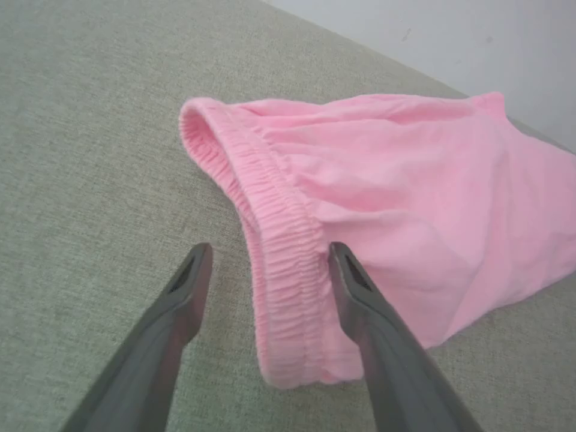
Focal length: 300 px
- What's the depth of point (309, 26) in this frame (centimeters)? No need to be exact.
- 32 centimeters.
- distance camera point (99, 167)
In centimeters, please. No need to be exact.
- 14 centimeters.
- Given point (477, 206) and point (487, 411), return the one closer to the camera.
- Point (487, 411).
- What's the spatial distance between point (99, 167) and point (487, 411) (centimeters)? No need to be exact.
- 23 centimeters.
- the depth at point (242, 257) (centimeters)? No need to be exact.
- 14 centimeters.
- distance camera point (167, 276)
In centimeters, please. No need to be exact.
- 13 centimeters.
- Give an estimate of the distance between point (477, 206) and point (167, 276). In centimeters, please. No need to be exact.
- 18 centimeters.
